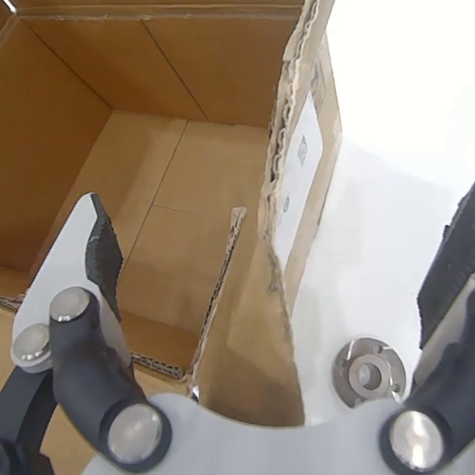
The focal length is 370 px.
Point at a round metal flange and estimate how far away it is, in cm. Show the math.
Position in the image: (369, 371)
Endpoints: (332, 376), (403, 364)
Apparent size = sqrt((403 - 332)^2 + (376 - 364)^2) = 72 px
True size ≈ 5.9 cm
Depth = focal length * true size / apparent size = 370 * 5.9 / 72 = 30.3 cm
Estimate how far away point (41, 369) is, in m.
0.082
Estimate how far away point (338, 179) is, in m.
0.380
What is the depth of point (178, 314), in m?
0.359
